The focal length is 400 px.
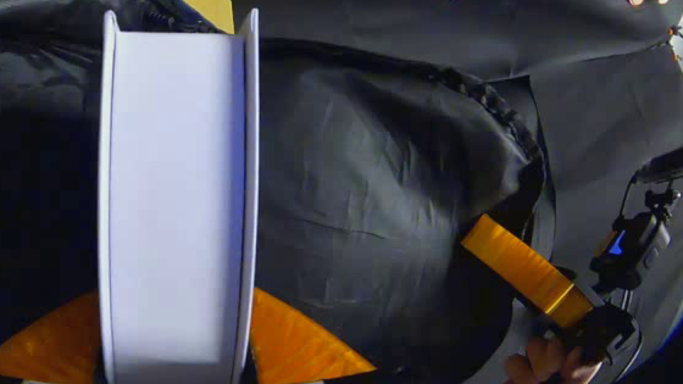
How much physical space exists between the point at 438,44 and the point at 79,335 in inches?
29.71

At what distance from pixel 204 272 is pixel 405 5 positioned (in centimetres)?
63.0

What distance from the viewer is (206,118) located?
89 mm

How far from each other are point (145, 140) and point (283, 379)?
7.9cm

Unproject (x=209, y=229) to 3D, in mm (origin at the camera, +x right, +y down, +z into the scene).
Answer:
(-32, 11, 92)

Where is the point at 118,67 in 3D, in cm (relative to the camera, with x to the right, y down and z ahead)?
(-5.3, -3.5, 7.9)

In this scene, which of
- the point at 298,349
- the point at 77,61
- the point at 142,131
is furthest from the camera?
the point at 77,61

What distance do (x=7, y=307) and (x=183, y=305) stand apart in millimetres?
102

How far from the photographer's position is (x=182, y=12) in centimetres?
18.1

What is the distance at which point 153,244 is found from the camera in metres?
0.087

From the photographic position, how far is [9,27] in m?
0.114

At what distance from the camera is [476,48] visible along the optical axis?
0.705 m

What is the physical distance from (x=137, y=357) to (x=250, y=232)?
0.170 feet

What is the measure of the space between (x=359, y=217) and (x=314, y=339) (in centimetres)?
9.1

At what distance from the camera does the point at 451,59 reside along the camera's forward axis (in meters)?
0.738

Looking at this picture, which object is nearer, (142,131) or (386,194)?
(142,131)

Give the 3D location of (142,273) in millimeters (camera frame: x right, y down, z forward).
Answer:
(-48, 25, 87)

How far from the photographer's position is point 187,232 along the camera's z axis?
3.54 inches

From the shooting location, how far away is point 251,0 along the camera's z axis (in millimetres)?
544

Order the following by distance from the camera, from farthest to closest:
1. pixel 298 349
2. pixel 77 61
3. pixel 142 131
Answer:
1. pixel 77 61
2. pixel 298 349
3. pixel 142 131

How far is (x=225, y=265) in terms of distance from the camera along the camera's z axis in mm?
95

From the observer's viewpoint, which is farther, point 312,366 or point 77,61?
point 77,61
